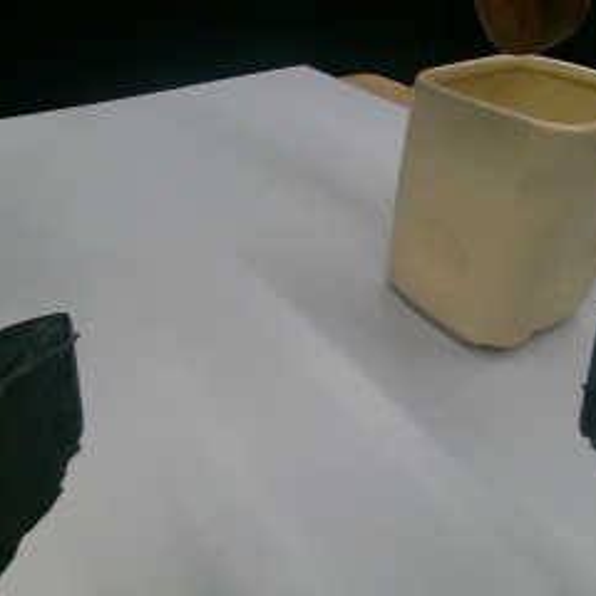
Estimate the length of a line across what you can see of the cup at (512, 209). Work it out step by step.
Actual size ≈ 13.5 cm
Edges: (477, 343), (553, 60)
Apparent size = √((553 − 477)² + (343 − 60)²) = 293 px
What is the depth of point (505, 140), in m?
0.194
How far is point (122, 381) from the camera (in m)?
0.236
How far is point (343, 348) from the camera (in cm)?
25.3
